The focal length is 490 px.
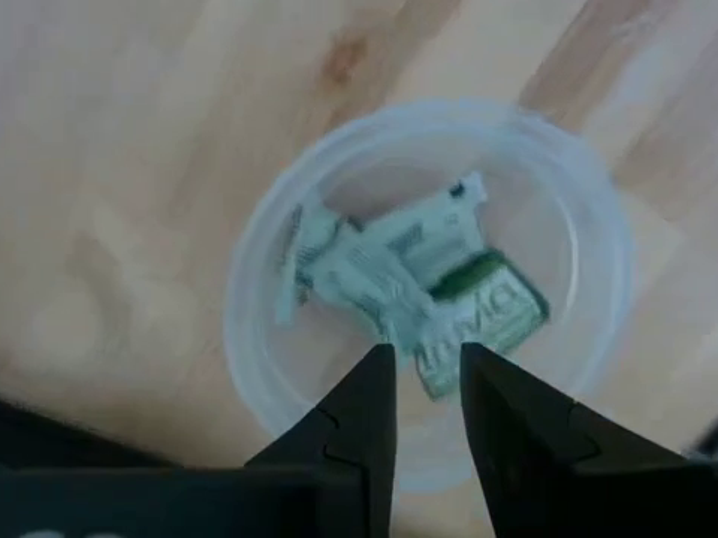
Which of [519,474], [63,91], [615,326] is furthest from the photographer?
[615,326]

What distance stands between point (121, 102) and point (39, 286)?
0.065 m

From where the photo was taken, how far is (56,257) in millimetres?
157

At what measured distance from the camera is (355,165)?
0.157 meters

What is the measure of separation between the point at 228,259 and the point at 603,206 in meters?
0.139

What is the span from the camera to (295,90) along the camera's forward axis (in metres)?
0.150

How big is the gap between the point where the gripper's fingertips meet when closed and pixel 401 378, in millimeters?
81

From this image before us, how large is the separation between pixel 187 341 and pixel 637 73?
184mm

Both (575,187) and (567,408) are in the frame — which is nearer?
(567,408)

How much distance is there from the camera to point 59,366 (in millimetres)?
169

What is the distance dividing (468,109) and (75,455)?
180 mm

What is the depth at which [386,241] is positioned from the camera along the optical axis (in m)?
0.142

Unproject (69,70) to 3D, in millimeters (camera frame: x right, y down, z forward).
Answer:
(-82, -56, 140)

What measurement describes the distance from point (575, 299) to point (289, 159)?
0.404ft

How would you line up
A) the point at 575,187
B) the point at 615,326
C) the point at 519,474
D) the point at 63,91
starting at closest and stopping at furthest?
the point at 519,474, the point at 63,91, the point at 575,187, the point at 615,326

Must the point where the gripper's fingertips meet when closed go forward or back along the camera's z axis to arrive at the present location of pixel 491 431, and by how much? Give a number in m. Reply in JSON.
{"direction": "back", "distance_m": 0.025}

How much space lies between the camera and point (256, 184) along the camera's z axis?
0.520ft

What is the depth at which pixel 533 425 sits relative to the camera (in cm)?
6.7

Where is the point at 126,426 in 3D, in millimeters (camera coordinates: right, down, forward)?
(-86, 58, 181)

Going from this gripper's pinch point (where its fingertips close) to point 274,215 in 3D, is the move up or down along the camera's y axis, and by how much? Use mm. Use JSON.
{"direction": "up", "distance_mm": 38}

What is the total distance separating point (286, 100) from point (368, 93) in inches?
1.02

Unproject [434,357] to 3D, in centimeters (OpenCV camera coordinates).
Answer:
(2.3, 2.7, 14.5)

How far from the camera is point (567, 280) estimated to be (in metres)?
0.187

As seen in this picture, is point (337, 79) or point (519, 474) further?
point (337, 79)

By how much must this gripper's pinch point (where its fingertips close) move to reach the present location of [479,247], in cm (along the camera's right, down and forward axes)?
(2.3, -2.7, 4.2)

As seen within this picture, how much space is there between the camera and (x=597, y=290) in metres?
0.191

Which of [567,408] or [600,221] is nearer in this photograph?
[567,408]
